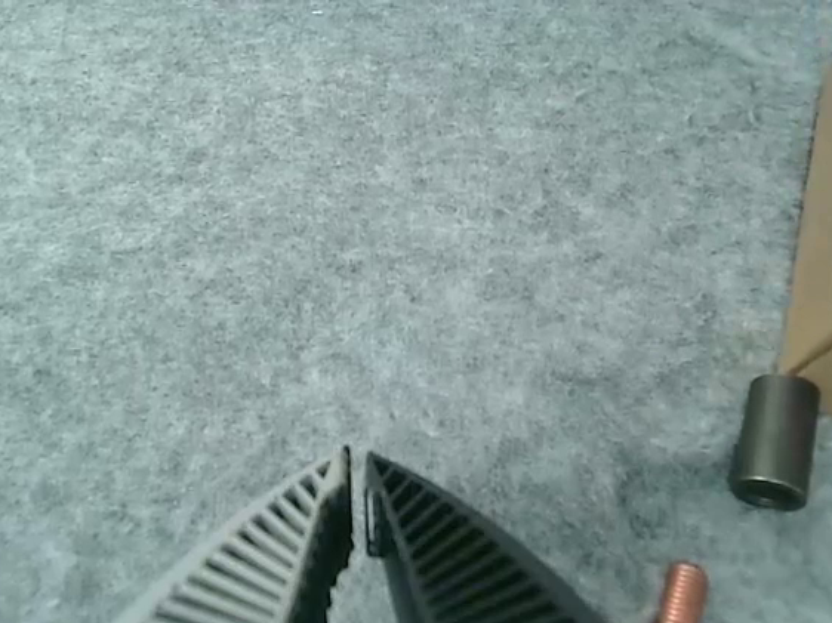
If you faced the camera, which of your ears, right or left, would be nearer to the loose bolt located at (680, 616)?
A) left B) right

A

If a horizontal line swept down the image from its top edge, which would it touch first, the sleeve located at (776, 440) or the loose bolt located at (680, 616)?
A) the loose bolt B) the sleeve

B

